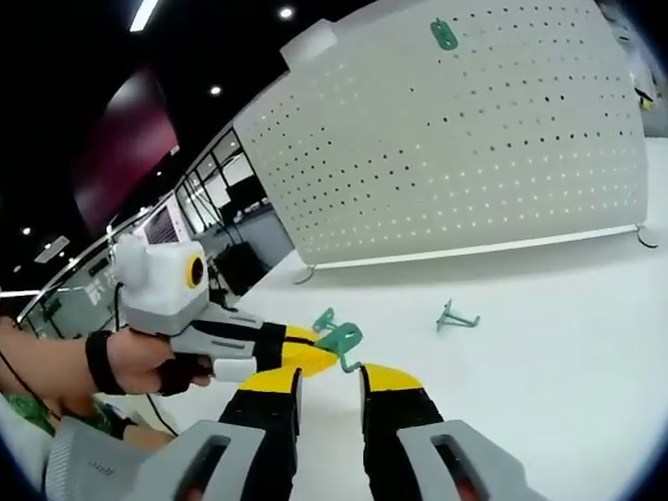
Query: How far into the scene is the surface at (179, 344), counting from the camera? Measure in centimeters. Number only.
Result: 13.8
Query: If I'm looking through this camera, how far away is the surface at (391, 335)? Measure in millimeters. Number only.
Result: 274
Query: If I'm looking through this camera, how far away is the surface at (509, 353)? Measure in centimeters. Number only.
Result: 17.1
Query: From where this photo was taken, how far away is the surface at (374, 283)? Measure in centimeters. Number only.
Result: 39.3
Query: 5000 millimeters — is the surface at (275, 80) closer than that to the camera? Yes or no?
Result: yes
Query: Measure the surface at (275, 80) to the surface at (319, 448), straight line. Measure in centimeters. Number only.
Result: 431.6
